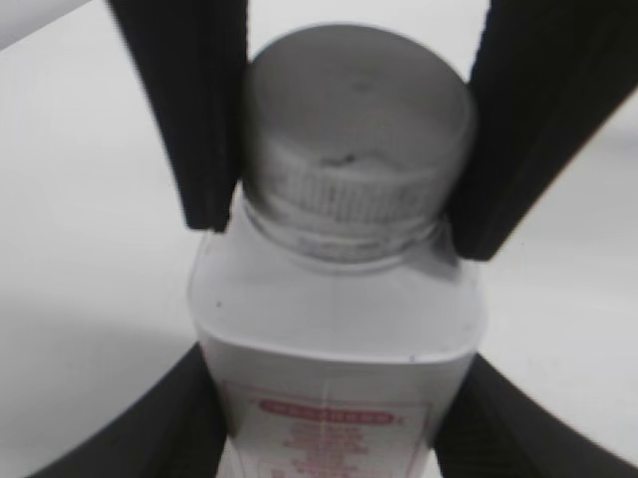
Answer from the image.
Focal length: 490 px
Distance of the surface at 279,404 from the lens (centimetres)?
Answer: The picture puts the surface at 279,404 at a depth of 8.3 centimetres.
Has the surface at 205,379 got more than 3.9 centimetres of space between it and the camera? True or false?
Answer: true
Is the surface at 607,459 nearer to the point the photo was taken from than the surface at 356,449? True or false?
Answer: true
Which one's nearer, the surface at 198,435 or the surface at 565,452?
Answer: Of the surface at 198,435 and the surface at 565,452, nearest the camera position is the surface at 565,452.
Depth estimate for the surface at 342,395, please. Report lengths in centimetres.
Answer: Relative to the camera, the surface at 342,395 sits at a depth of 7.9 centimetres.
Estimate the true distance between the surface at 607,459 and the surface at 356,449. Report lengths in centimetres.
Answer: The actual distance between the surface at 607,459 and the surface at 356,449 is close to 4.1 centimetres.
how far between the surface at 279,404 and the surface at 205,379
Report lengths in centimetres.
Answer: The vector from the surface at 279,404 to the surface at 205,379 has a length of 2.0 centimetres.
